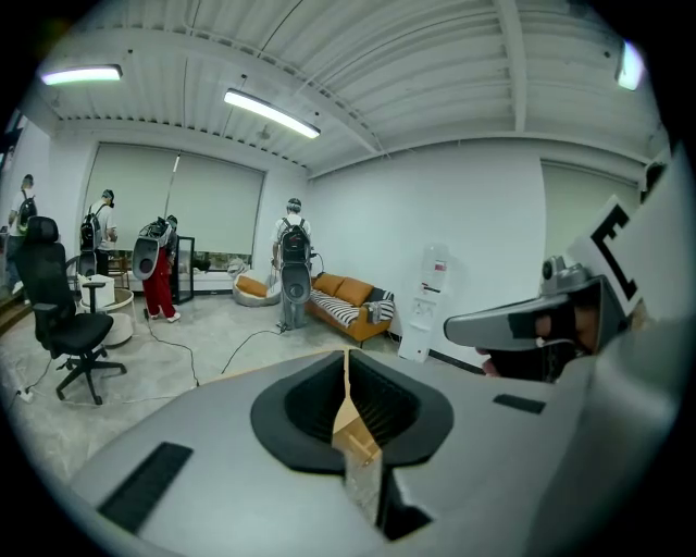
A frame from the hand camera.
Measured from the camera, point [361, 298] is 7 feet away.
In the depth comparison of point [491, 218] and point [278, 184], the closer one is point [491, 218].
Point [301, 343] lies at roughly 6 feet from the camera.
